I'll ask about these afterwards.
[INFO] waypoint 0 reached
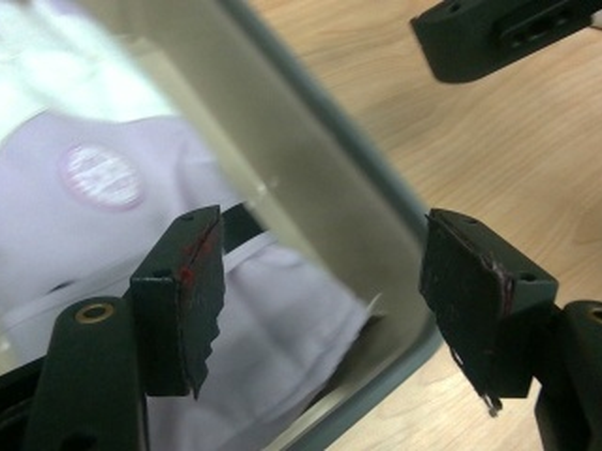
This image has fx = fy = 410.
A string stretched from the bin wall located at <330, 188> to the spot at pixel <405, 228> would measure 4 cm.
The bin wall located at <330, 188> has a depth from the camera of 19 cm.
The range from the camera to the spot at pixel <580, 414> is 6 cm.
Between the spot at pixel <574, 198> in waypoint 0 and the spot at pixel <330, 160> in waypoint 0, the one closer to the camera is the spot at pixel <330, 160> in waypoint 0.
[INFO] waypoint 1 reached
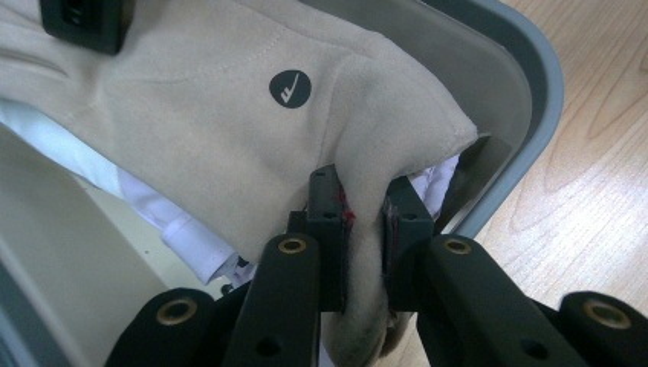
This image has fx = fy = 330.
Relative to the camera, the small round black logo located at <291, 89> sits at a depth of 12 cm.
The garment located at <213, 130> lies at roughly 11 cm from the camera.
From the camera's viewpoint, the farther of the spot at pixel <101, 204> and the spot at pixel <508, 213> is the spot at pixel <101, 204>.
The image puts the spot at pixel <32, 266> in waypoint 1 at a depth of 14 cm.
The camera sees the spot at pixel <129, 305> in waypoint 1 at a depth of 16 cm.
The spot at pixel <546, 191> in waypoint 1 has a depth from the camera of 17 cm.
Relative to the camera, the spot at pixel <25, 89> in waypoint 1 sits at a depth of 12 cm.
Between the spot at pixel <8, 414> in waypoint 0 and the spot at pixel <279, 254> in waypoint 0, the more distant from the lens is the spot at pixel <279, 254> in waypoint 0.
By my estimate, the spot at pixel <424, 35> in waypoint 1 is 13 cm from the camera.
